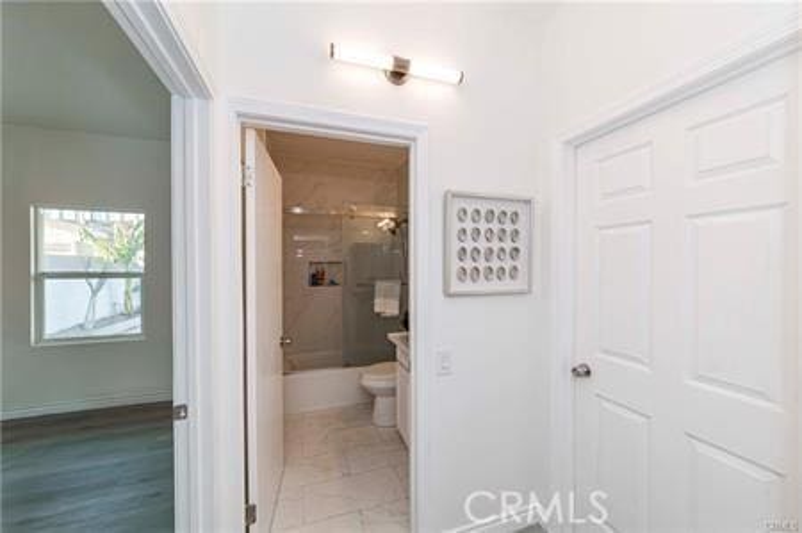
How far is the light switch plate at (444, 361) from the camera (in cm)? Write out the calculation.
Edge pixels: (444, 350), (444, 376)
Physical size ≈ 12.7 cm
Apparent size = 376 − 350 = 26 px
Focal length ≈ 340 px
Depth = focal length × physical size ÷ apparent size = 340 × 12.7 ÷ 26 = 166.1 cm
